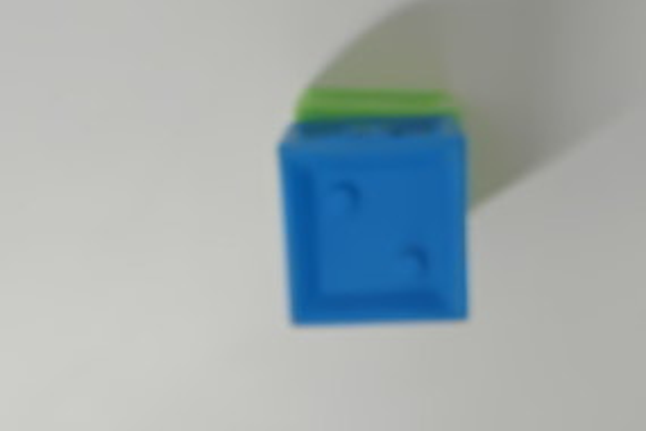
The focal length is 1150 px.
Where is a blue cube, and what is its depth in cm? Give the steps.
Pixel: (372, 184)
Endpoints: (287, 223), (466, 216)
Span in the image = √((466 − 287)² + (223 − 216)²) = 179 px
Actual span ≈ 5.1 cm
Distance = focal length × actual span ÷ span in the image = 1150 × 5.1 ÷ 179 = 32.8 cm
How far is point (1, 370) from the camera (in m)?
0.46
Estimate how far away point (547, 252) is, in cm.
43.9
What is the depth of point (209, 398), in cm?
45.8
